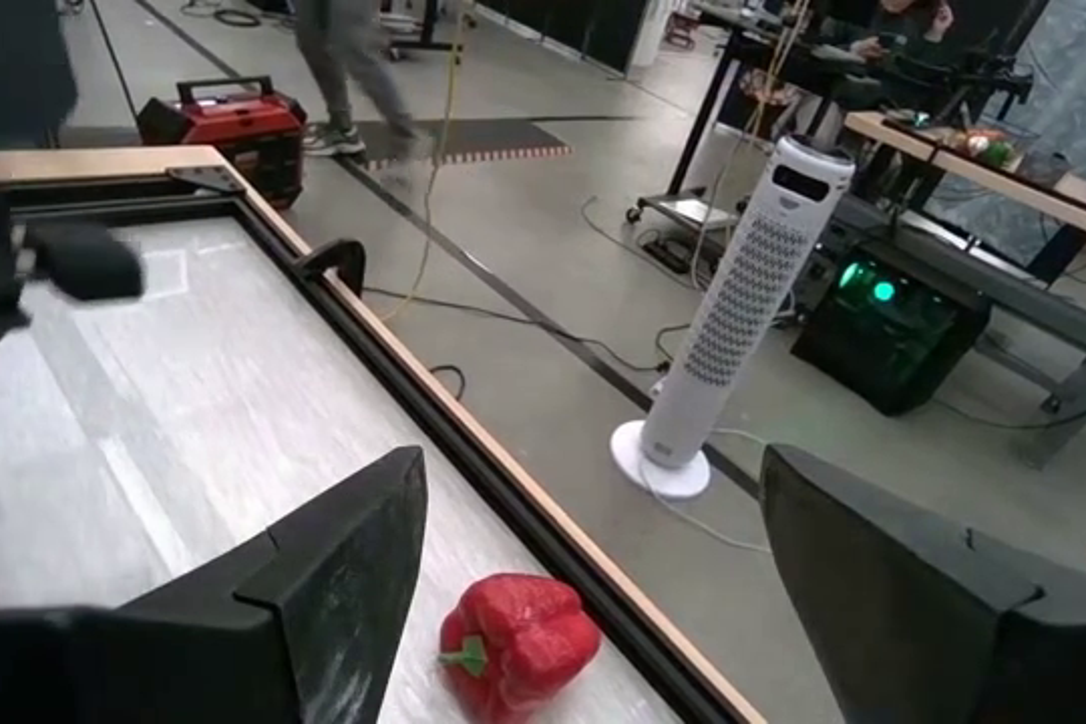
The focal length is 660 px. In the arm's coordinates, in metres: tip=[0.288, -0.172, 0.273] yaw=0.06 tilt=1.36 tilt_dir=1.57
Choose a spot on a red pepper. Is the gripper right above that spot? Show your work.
Red pepper: at (517, 632)
Spot straight below the gripper: below the picture
Gap right in the picture: about 0.037 m
Gap up in the picture: about 0.125 m
Picture right, in the arm's axes = (cos(yaw), sin(yaw)) = (cos(0.06), sin(0.06)) = (0.998, 0.060)
Picture up, in the arm's axes = (-sin(yaw), cos(yaw)) = (-0.060, 0.998)
Move = gap right * picture right + gap up * picture up = 0.037 * (0.998, 0.060) + 0.125 * (-0.060, 0.998) = (0.029, 0.127) m
Target = tip + move = (0.288, -0.172) + (0.029, 0.127) = (0.317, -0.045) m
Distance to move = sqrt(0.029^2 + 0.127^2) = 0.130 m
Lined up (within 0.02 m)? 0.130 >= 0.02, so no
